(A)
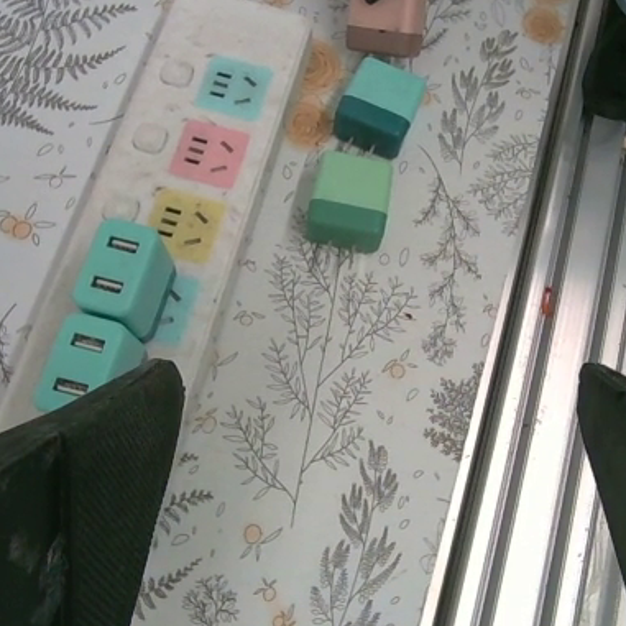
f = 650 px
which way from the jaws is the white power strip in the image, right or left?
left

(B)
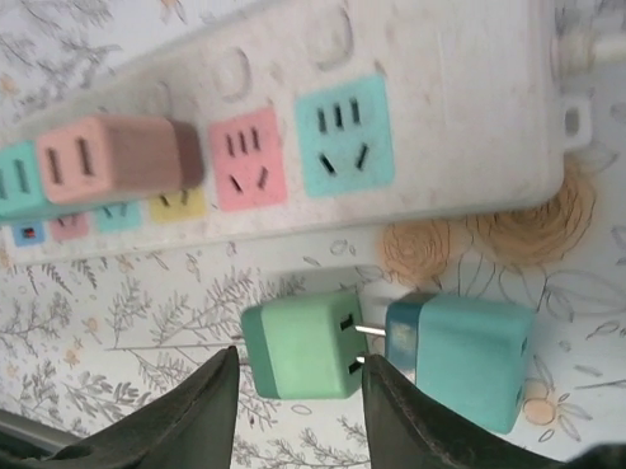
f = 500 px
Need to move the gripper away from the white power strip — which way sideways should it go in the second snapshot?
left

